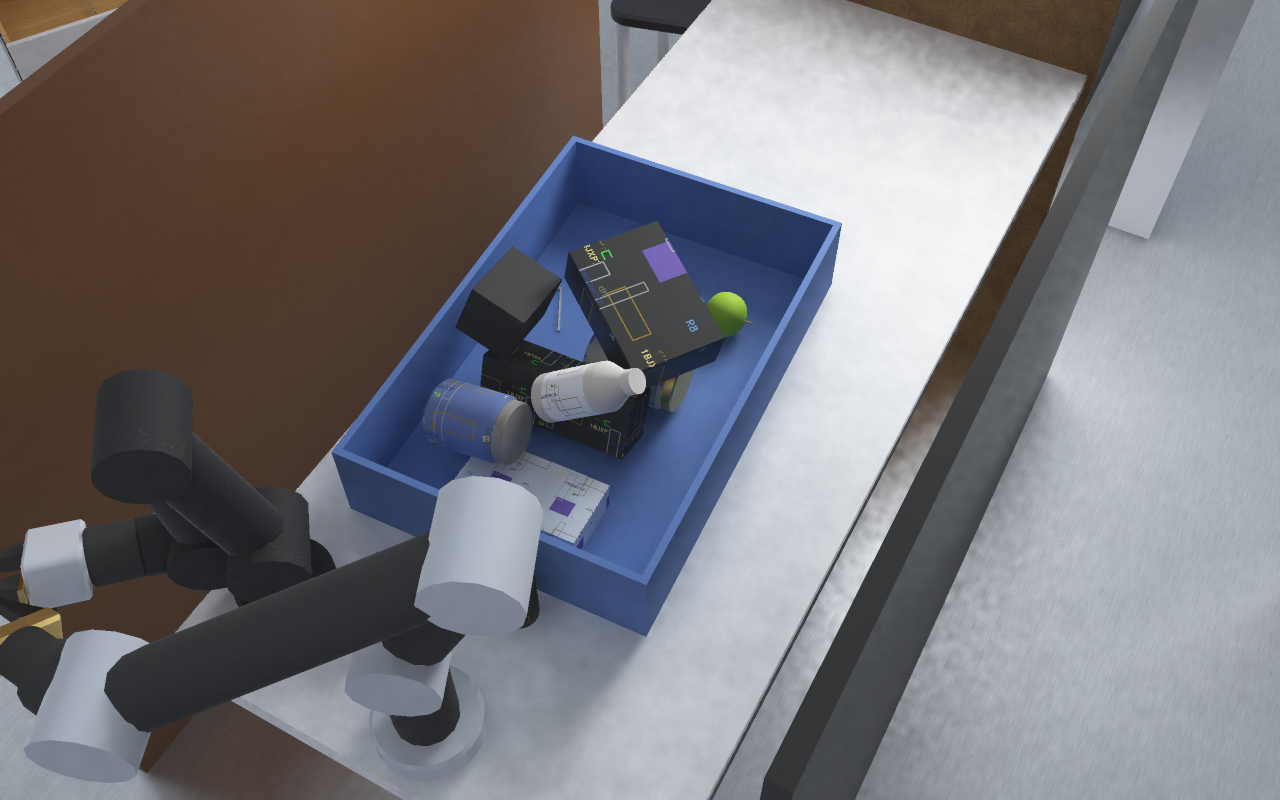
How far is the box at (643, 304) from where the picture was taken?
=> approximately 154 centimeters
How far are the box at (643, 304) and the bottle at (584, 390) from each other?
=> approximately 15 centimeters
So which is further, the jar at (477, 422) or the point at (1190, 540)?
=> the point at (1190, 540)
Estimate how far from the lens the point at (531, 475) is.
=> approximately 153 centimeters
